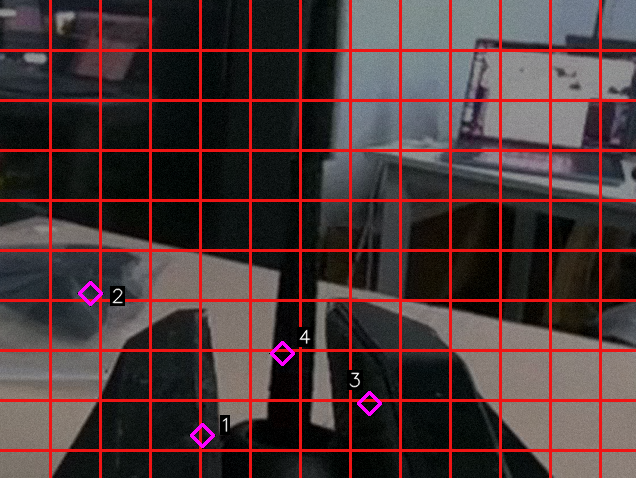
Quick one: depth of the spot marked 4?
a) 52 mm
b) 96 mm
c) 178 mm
b
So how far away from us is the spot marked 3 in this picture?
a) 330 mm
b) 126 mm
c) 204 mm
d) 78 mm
d
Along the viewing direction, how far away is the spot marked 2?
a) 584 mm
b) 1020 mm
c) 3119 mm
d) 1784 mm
a
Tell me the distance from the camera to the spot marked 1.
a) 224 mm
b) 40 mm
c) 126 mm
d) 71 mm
d
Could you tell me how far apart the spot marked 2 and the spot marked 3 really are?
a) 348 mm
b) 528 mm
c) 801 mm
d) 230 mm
b
